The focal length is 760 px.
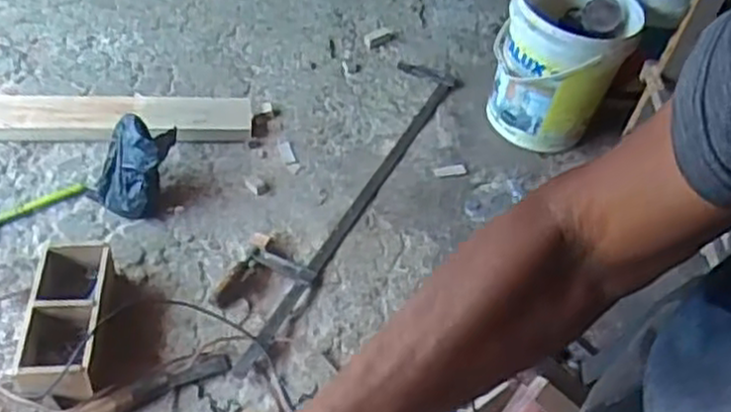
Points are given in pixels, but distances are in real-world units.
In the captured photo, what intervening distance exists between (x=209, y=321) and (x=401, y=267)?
417 mm

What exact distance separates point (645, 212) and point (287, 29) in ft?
6.323

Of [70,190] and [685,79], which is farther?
[70,190]

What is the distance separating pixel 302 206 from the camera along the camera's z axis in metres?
1.737

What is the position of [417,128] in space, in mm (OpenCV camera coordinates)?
(134, -200, 1960)

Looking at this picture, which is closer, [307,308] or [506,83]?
[307,308]

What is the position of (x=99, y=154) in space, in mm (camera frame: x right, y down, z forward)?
(-614, -120, 1761)

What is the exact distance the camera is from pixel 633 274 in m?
0.423

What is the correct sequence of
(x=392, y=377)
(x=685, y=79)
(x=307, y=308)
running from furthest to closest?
(x=307, y=308) → (x=392, y=377) → (x=685, y=79)

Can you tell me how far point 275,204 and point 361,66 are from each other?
0.578m

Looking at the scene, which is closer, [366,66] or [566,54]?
[566,54]

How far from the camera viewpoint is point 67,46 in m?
2.016

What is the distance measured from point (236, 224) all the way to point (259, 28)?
725 millimetres

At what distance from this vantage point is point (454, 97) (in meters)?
2.076

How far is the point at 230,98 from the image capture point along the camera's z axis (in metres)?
1.925

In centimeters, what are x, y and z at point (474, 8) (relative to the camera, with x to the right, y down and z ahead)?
(34.8, -62.8, 242.6)

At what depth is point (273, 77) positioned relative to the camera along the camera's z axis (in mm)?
2033

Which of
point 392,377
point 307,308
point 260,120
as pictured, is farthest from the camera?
point 260,120

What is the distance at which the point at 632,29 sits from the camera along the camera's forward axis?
6.070ft

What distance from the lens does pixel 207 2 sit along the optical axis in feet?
7.302

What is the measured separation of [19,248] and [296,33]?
3.231 ft

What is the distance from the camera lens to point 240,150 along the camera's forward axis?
183.5 cm

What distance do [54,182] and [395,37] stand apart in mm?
1052
